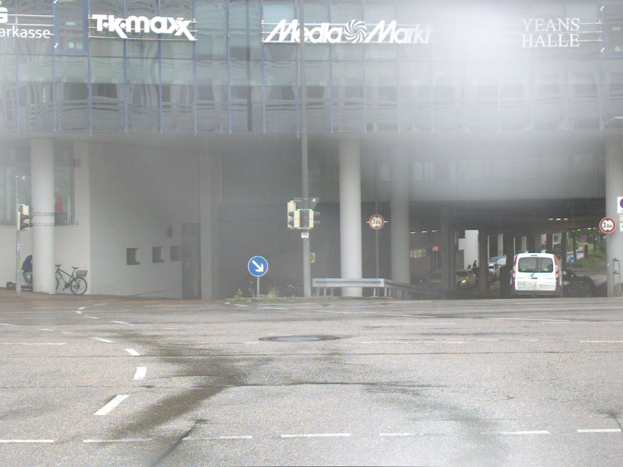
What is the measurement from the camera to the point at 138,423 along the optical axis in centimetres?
1045

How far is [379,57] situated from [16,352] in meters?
30.4

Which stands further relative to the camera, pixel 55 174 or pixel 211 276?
pixel 211 276

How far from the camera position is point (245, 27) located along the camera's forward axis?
4629cm

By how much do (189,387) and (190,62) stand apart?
33254 millimetres

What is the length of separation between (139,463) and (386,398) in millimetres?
3886

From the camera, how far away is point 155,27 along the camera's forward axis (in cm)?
4500

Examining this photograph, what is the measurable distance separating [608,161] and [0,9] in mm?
25941

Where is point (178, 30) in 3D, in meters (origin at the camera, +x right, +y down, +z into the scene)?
(-4.51, -6.82, 45.13)

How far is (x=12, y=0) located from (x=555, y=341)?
2959cm

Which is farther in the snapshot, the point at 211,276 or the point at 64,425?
the point at 211,276

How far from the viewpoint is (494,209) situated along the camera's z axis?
6767 cm

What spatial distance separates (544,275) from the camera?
46.6m

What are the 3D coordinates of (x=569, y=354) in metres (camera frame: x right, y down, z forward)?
(3.18, 1.49, 16.44)

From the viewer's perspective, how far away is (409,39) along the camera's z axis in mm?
46703

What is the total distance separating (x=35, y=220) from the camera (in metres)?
44.4

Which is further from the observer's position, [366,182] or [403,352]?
[366,182]

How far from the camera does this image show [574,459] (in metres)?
8.62

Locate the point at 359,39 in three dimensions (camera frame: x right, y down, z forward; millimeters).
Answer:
(1667, -6725, 46451)

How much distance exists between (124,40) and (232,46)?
3940mm

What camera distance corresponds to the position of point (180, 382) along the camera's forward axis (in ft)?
44.9

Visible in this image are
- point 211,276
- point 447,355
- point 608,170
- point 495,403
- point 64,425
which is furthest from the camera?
point 211,276

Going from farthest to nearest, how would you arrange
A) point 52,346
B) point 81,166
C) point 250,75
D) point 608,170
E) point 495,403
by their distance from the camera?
point 608,170 > point 81,166 > point 250,75 > point 52,346 > point 495,403
